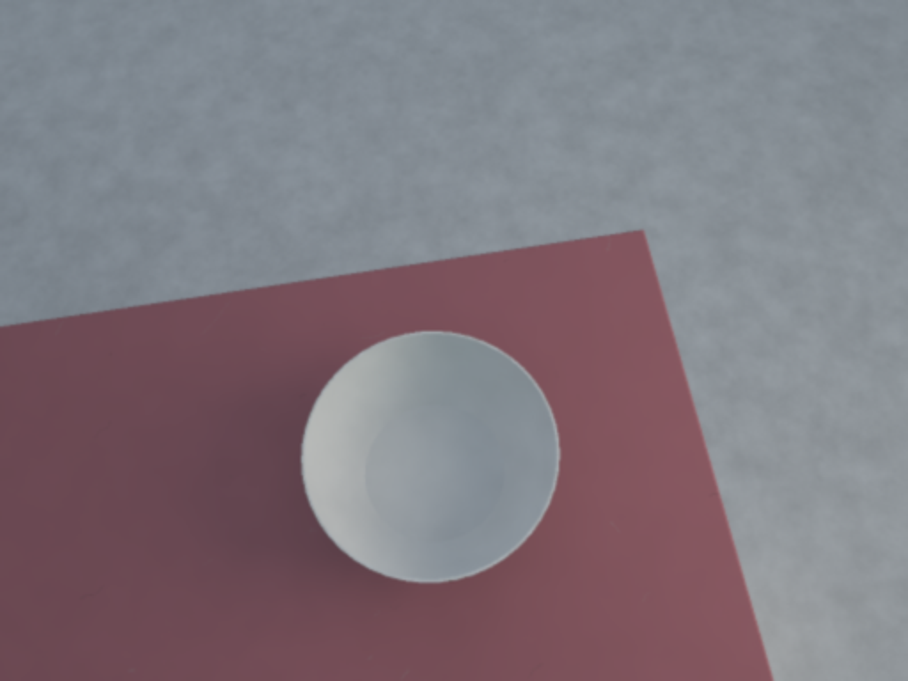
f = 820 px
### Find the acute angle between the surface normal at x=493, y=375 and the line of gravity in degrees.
About 62°.

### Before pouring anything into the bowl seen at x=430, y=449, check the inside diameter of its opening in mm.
About 149 millimeters.

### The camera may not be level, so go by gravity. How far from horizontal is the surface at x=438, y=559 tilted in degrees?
About 50°.

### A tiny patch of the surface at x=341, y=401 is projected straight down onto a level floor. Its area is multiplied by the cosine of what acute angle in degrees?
About 65°.

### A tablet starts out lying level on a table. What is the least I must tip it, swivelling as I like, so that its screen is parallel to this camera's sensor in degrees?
About 24°.

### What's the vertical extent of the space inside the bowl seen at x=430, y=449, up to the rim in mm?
About 51 millimeters.

